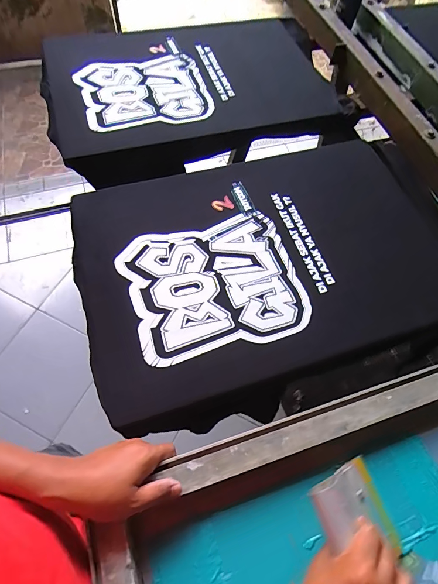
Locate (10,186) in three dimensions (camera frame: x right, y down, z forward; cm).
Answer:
(-101.0, -50.9, 159.3)

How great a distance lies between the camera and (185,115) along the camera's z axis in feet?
2.20

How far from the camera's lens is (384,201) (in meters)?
0.61

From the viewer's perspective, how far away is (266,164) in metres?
0.64

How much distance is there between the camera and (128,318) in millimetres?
486

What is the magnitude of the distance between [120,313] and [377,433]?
1.272 ft

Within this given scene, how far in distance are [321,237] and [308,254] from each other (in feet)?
0.15

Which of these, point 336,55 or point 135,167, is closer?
point 135,167

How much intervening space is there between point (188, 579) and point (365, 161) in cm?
71.8

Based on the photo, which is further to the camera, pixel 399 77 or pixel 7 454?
pixel 399 77

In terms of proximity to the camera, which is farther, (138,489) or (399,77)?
(399,77)

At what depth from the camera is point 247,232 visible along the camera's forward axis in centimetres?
56.4

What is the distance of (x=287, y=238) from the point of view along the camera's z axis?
0.56m

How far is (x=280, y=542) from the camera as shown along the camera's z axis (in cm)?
38.0

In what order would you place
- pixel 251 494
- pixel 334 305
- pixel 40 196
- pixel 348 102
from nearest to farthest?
pixel 251 494
pixel 334 305
pixel 348 102
pixel 40 196

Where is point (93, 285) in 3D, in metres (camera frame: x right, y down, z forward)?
(-0.196, -0.010, 0.516)

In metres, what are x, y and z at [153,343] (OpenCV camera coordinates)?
(-0.094, 0.073, 0.472)

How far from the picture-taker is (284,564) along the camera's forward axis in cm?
37.0

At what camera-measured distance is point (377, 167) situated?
0.65 m

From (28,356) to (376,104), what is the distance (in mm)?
1552

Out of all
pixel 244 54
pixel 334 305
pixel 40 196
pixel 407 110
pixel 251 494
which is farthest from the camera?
pixel 40 196

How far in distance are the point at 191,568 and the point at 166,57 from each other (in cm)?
92.7

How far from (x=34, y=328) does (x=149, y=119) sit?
45.08 inches
